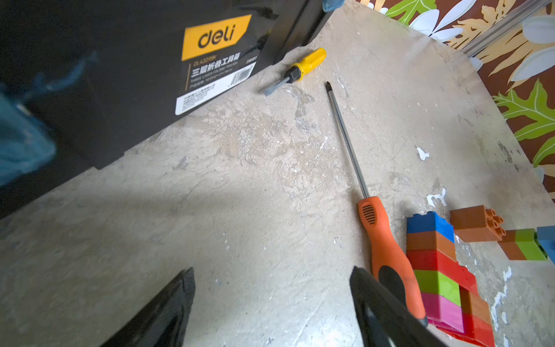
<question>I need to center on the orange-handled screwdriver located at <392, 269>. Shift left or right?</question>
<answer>For the orange-handled screwdriver located at <392, 269>, it's right.</answer>
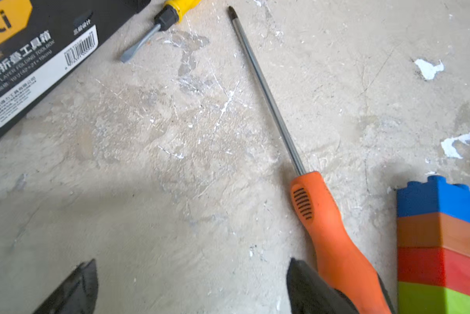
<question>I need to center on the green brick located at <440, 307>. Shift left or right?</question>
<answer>For the green brick located at <440, 307>, it's right.</answer>
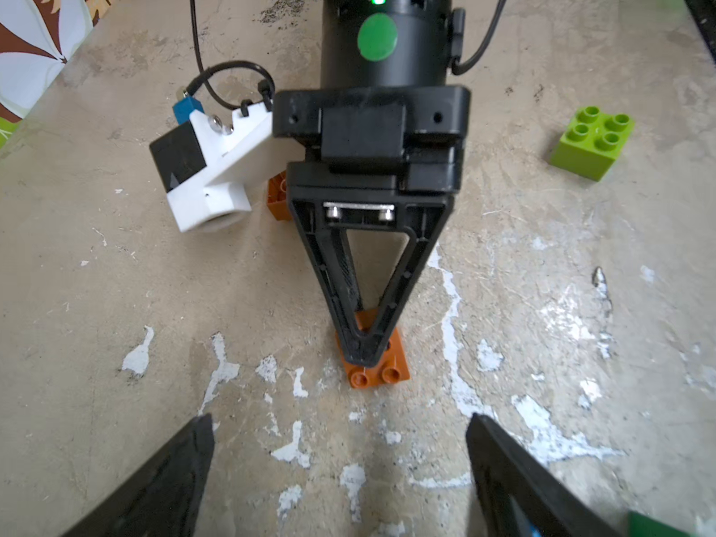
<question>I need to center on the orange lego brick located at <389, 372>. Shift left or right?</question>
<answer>For the orange lego brick located at <389, 372>, it's right.</answer>
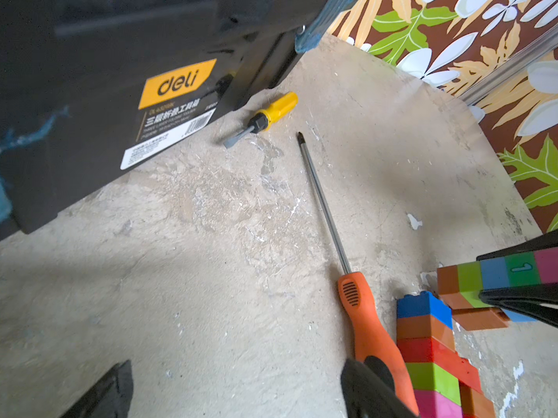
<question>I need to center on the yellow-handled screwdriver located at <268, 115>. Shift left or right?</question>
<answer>For the yellow-handled screwdriver located at <268, 115>, it's right.</answer>
